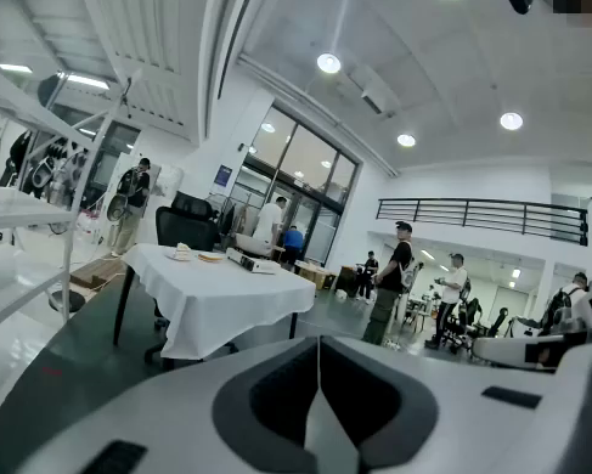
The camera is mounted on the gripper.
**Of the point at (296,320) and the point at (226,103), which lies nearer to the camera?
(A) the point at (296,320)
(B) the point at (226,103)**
(A) the point at (296,320)

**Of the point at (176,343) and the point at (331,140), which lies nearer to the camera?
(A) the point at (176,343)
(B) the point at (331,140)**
(A) the point at (176,343)

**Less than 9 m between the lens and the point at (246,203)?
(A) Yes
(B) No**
(A) Yes

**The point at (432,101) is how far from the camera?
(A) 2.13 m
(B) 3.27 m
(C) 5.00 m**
(B) 3.27 m

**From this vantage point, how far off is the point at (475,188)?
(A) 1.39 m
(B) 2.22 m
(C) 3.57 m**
(C) 3.57 m

